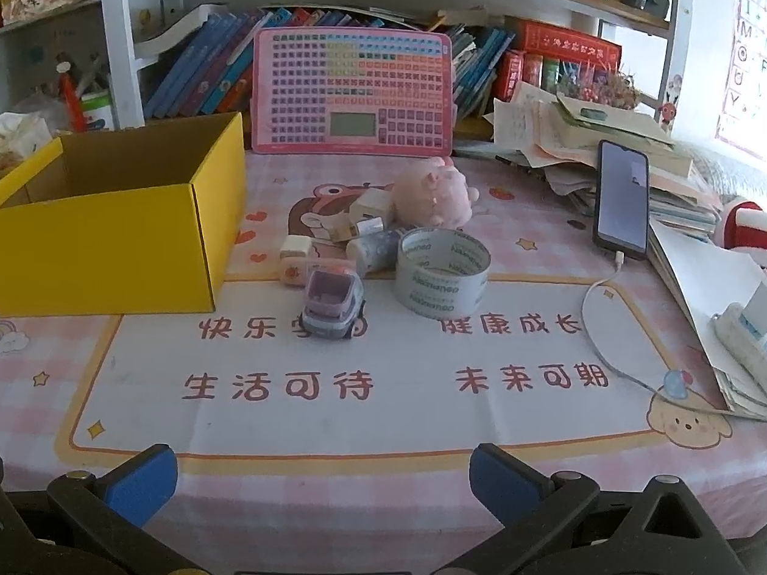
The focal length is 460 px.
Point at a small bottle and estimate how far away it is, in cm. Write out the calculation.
Position in the image: (376, 251)
Opposite edges: (350, 260), (397, 246)
Size in the image = √((397 − 350)² + (260 − 246)²) = 49 px
Actual size ≈ 4.6 cm
Depth = focal length × actual size / size in the image = 460 × 4.6 / 49 = 43.2 cm
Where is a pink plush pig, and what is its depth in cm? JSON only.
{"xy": [434, 190], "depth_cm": 40.3}
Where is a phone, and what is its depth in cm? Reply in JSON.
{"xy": [623, 200], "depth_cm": 45.6}
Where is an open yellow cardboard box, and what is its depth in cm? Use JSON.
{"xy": [105, 239], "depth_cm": 33.0}
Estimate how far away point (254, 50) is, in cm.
61.8
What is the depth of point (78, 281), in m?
0.357
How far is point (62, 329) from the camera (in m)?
0.370
